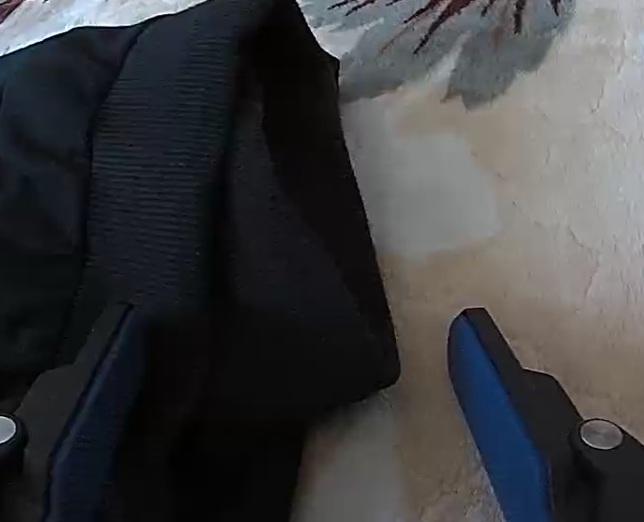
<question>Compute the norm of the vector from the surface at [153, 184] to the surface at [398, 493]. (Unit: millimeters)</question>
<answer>86 mm</answer>
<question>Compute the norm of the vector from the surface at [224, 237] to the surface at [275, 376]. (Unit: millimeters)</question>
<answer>31 mm</answer>
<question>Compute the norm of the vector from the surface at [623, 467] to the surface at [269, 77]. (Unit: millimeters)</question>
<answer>116 mm</answer>
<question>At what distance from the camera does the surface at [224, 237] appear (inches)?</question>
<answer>4.8 in</answer>
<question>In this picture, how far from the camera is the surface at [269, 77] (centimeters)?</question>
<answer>14.0 cm</answer>
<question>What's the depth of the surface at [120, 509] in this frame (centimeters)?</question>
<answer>10.4 cm</answer>
